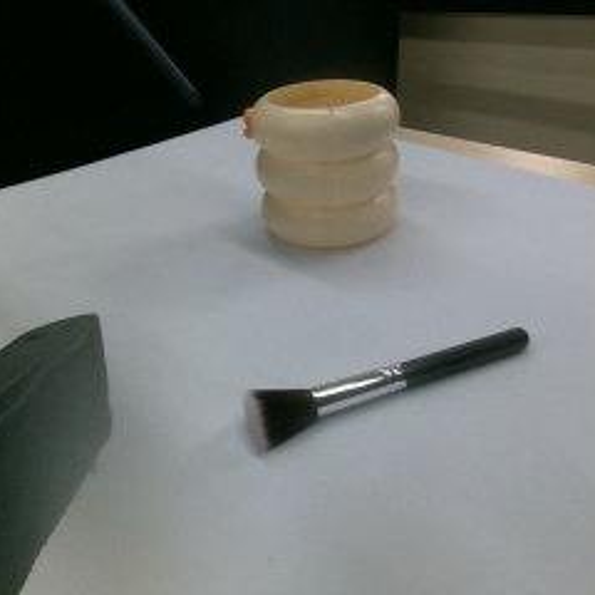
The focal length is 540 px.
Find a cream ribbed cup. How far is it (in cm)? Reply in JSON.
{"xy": [326, 159], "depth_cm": 34.5}
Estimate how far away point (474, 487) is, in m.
0.21
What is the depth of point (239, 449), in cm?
23.9
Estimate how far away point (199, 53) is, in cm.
106.5
